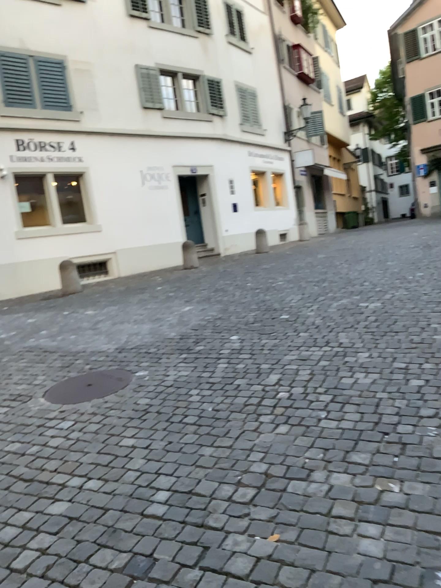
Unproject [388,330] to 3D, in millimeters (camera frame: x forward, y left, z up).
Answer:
(4316, -1479, -379)

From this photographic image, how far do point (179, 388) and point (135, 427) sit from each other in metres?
0.66

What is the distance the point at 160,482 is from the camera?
2.51 meters

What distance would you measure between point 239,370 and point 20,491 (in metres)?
1.89

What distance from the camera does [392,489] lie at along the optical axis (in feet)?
7.05

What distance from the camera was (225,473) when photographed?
2.50 m

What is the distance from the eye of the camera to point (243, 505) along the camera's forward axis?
2.21m

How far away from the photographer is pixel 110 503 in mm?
2396

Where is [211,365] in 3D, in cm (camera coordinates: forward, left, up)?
(424, 7, -67)

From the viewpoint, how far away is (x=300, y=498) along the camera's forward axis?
7.19 feet

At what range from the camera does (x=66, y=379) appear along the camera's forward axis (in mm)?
4402

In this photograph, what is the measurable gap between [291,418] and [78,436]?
1.38 metres

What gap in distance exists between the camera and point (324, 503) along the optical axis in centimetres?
213

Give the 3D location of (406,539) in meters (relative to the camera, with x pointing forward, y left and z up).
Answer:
(1.84, -0.70, -0.94)

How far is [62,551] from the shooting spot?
209 centimetres

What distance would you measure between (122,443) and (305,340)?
2.09 metres

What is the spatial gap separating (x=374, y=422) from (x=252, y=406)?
32.3 inches
